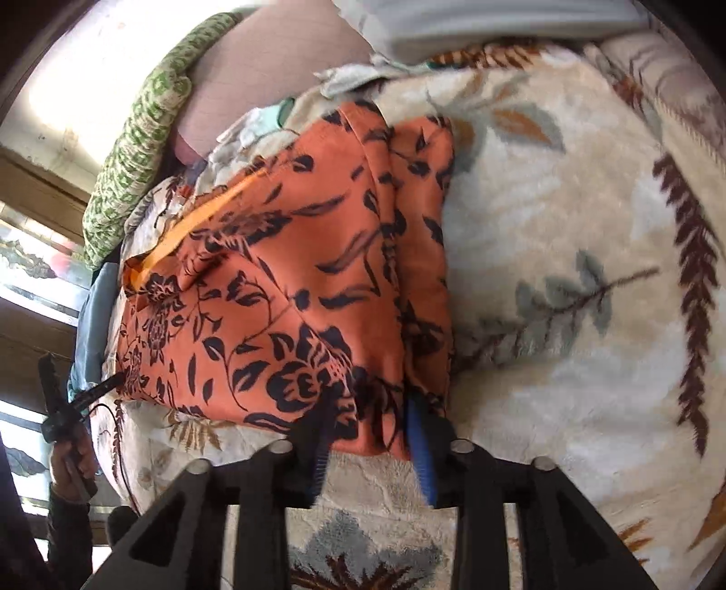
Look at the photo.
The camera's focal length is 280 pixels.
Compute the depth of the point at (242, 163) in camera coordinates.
The point at (242, 163) sits about 13 in away.
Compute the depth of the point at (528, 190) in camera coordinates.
The point at (528, 190) sits about 6 in away.
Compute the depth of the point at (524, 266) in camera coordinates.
The point at (524, 266) sits about 5 in away.
